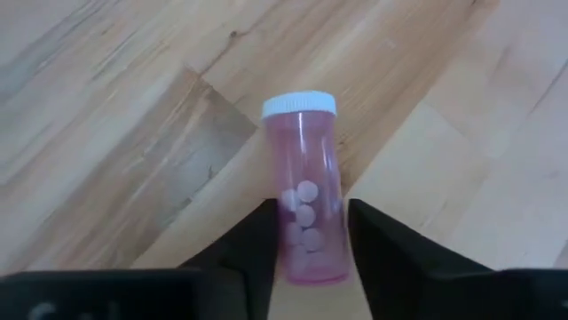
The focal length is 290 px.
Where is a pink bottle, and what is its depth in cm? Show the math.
Position in the image: (298, 112)
Edge pixels: (297, 93), (314, 285)
Size in the image = √((314 - 297)² + (285 - 93)²) = 193 px
Physical size ≈ 6.6 cm
Depth = focal length × physical size / size in the image = 290 × 6.6 / 193 = 9.9 cm
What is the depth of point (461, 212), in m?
0.121
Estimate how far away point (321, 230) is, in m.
0.099
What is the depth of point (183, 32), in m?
0.118
